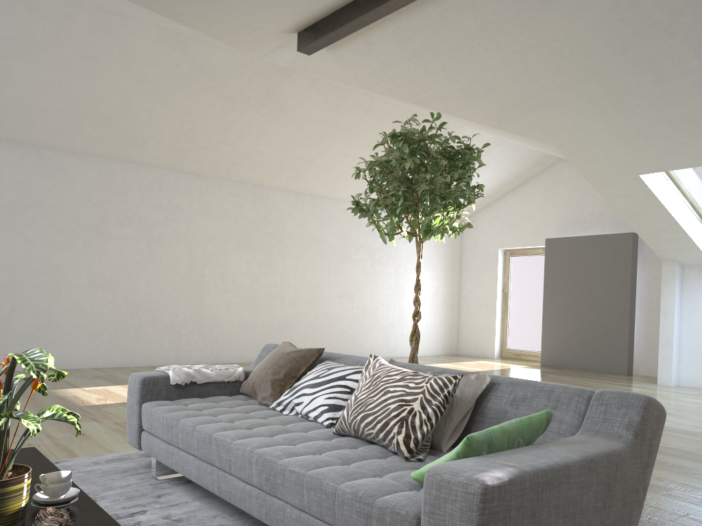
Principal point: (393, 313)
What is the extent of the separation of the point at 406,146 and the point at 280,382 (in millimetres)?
1383

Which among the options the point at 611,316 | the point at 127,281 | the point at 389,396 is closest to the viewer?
the point at 389,396

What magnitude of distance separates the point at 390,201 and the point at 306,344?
719cm

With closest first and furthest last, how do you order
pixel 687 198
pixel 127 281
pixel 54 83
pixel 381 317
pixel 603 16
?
pixel 603 16
pixel 54 83
pixel 687 198
pixel 127 281
pixel 381 317

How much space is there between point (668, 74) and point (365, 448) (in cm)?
449

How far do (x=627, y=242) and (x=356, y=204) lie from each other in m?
7.21

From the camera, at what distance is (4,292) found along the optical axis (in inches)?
288

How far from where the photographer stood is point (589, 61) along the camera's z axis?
5272 millimetres

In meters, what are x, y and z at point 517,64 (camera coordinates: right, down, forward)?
(1.14, -2.29, 5.59)

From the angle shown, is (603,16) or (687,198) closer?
(603,16)

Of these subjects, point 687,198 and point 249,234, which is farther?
point 249,234

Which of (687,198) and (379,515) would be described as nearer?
(379,515)

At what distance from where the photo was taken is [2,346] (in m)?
7.31

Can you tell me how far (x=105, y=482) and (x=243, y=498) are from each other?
119 cm

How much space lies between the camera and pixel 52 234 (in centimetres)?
763

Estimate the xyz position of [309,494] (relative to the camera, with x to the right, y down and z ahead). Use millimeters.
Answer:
(-271, 586, 1971)

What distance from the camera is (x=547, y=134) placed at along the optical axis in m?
6.48

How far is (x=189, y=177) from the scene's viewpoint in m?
8.76

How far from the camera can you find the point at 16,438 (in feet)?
13.0

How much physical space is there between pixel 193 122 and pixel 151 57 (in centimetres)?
125

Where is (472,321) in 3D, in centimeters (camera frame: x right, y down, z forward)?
(161, 16, 1232)

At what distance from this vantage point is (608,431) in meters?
2.01

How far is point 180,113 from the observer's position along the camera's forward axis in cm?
746
